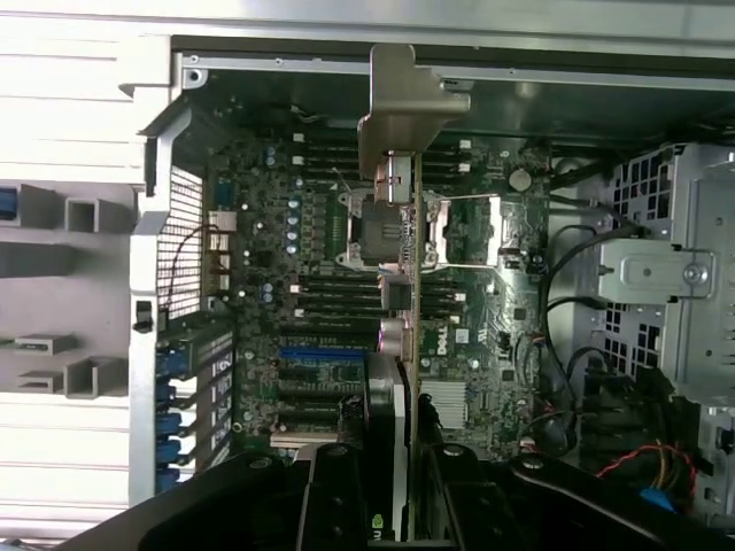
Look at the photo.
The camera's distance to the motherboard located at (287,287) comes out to 42 cm.
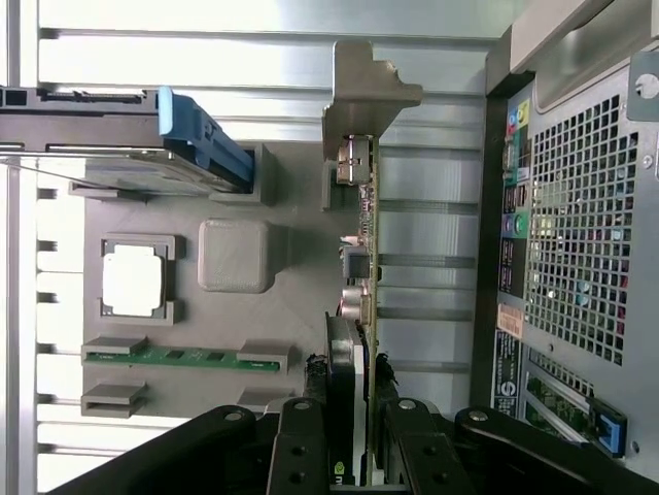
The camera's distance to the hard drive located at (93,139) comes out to 15 cm.
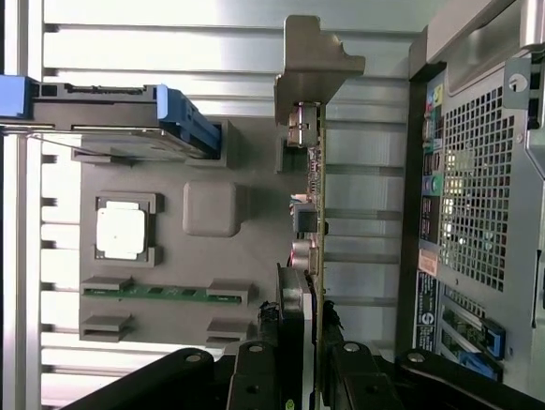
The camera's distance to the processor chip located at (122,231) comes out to 32 cm.
